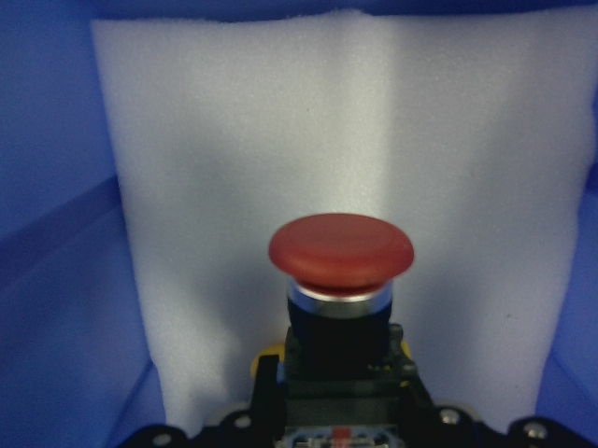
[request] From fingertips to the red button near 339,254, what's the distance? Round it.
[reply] 2 in
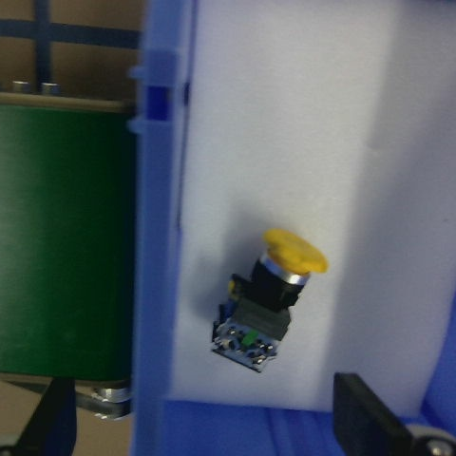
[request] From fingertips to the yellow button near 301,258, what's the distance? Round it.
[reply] 4 in
